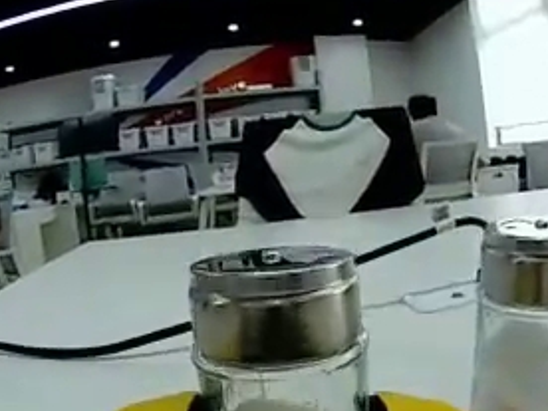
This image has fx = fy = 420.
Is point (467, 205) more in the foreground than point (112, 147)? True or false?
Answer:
True
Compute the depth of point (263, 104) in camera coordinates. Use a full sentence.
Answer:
Seen from the camera, point (263, 104) lies at a depth of 4.83 m.
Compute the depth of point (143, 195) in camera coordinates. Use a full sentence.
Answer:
Point (143, 195) sits 4.11 m from the camera.
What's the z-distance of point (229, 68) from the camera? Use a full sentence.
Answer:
Point (229, 68) has a depth from the camera of 4.95 m.
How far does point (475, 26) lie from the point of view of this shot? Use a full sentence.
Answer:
The camera is separated from point (475, 26) by 3.56 m.
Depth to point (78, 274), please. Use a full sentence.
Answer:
Looking through the camera, point (78, 274) is about 0.52 m away.
